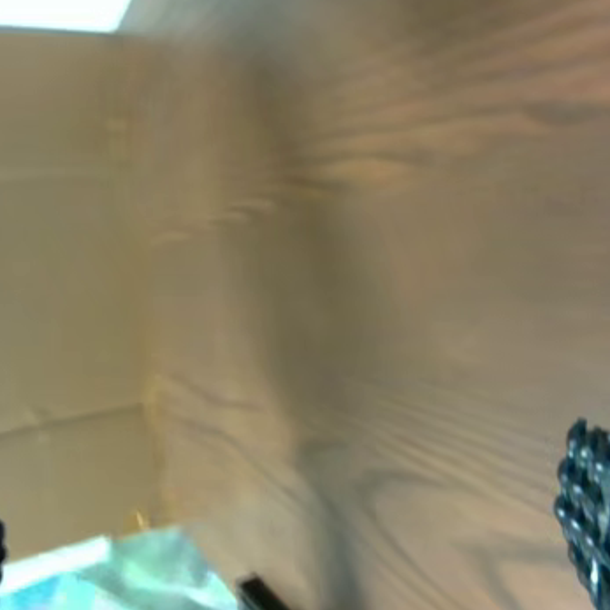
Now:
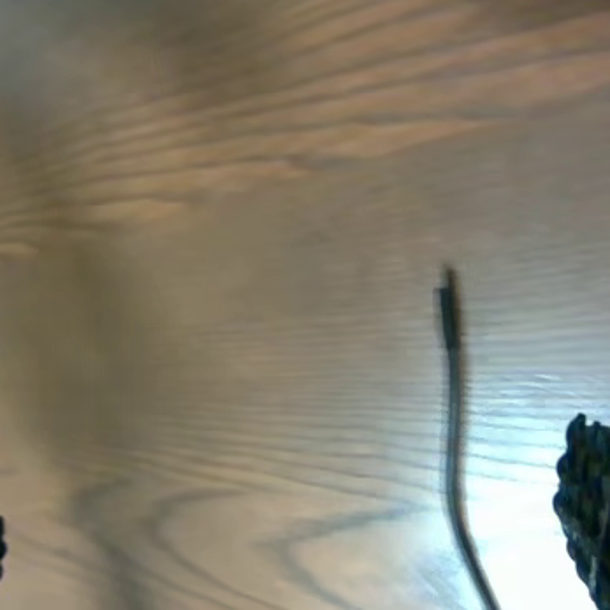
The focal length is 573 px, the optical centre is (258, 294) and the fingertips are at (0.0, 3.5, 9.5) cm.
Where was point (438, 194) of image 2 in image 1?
out of view
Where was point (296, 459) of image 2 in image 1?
[506, 467]
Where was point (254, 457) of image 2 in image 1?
[462, 453]
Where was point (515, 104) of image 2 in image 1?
out of view
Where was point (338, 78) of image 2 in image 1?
out of view
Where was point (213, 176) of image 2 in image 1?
[440, 133]
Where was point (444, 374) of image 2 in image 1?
out of view
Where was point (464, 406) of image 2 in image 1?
out of view
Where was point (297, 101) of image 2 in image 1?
[547, 31]
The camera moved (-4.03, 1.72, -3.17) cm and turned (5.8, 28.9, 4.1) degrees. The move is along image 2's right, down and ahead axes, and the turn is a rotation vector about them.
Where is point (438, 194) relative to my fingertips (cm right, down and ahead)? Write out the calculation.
Same point in image 1: out of view, so can't triangulate
Depth by eye ~ 26.6 cm
Right of the camera = (x - centre x) * depth / focal length = (438 - 258) * 26.6 / 573 = 8.4 cm
Down from the camera = (y - centre y) * depth / focal length = (194 - 294) * 26.6 / 573 = -4.6 cm
From the fingertips = (right, down, depth) - fingertips = (8.4, -4.6, 26.6) - (0.0, 3.5, 9.5) = (8.4, -8.1, 17.1) cm
Between the fingers? no
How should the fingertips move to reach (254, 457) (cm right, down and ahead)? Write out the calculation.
Same point in image 1: (462, 453)
Lens distortion: small
Without the rotation = (462, 453) rotated by (-5.8, -28.9, -4.1) degrees = (179, 504)
Disparity in x = 179 - 254 = -75 px
Pixels from centre = 179 - 258 = -79 px
Depth = (focal length * move right - pixels from centre * move ahead) / disparity = (573 * (-4.03) - (-79) * (-3.17)) / (-75) = (-2309.19 - 250.43) / (-75) = -2559.62 / (-75) = 34.1 cm
Right of the camera = (x - centre x) * depth / focal length = (254 - 258) * 34.1 / 573 = -0.2 cm
Down from the camera = (y - centre y) * depth / focal length = (457 - 294) * 34.1 / 573 = 9.7 cm
From the fingertips = (right, down, depth) - fingertips = (-0.2, 9.7, 34.1) - (0.0, 3.5, 9.5) = (-0.2, 6.2, 24.6) cm
Between the fingers? no
